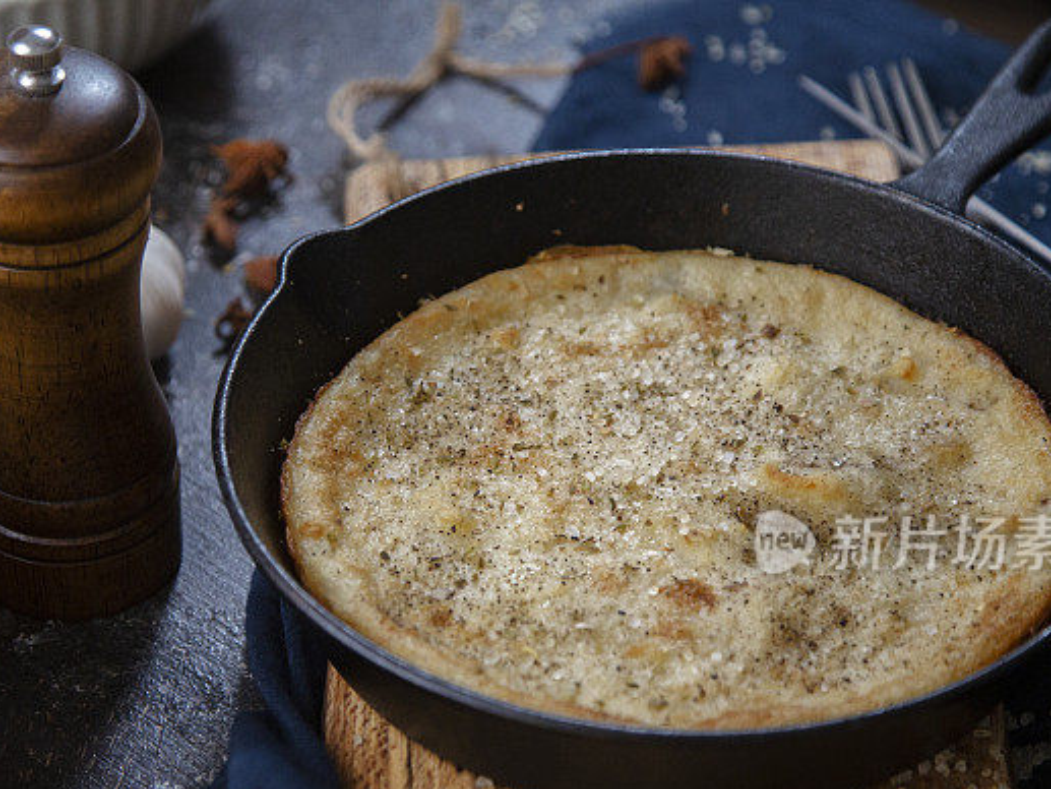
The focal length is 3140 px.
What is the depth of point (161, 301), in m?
0.942
